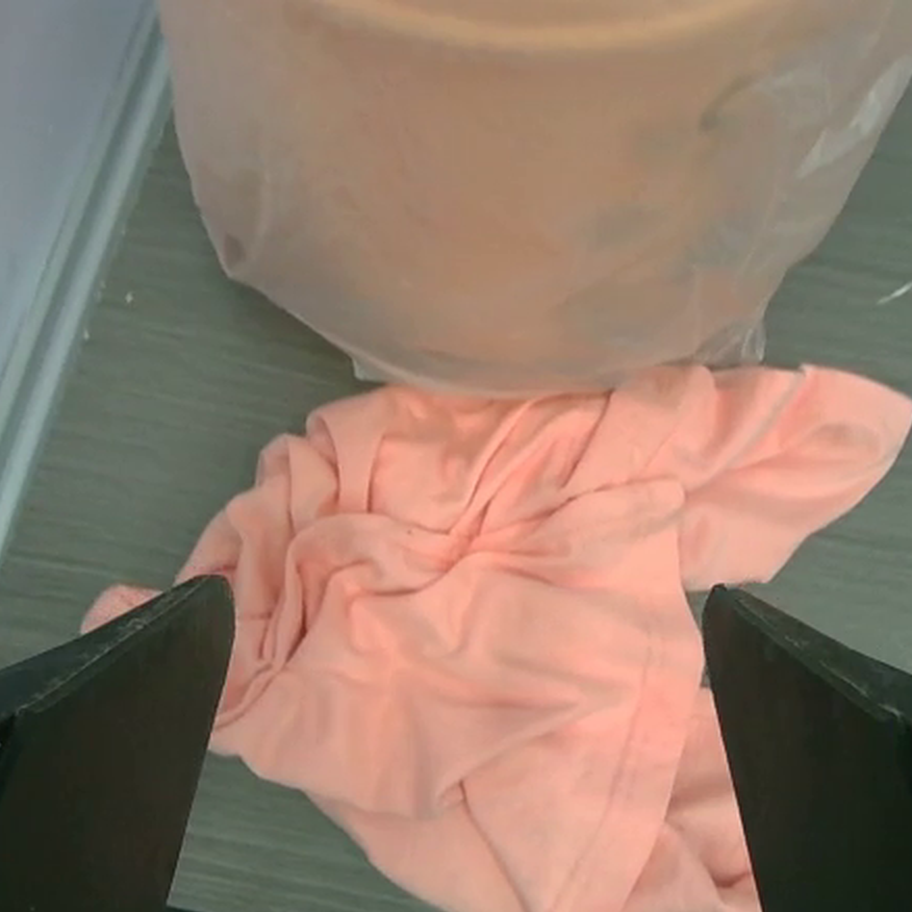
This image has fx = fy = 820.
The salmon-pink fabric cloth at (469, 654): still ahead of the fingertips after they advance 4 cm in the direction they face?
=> yes
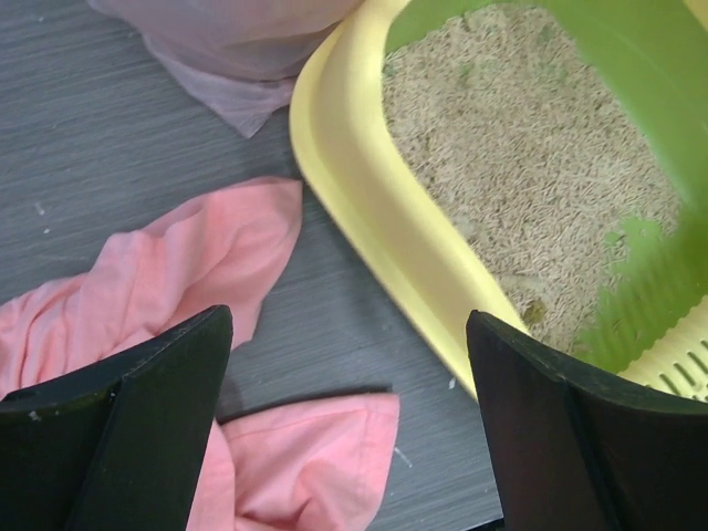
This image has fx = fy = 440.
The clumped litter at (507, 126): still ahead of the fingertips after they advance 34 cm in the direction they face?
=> no
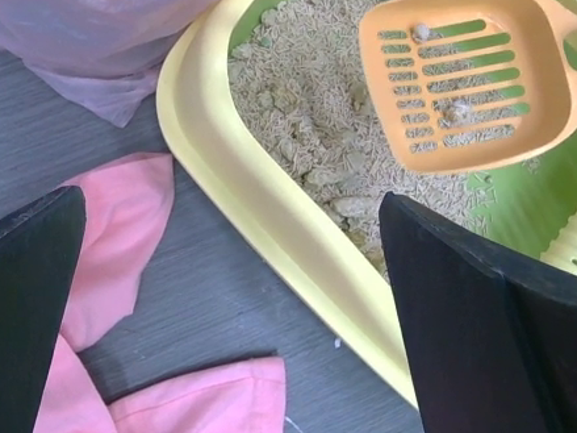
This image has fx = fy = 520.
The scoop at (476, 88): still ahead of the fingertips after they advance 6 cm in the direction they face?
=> yes
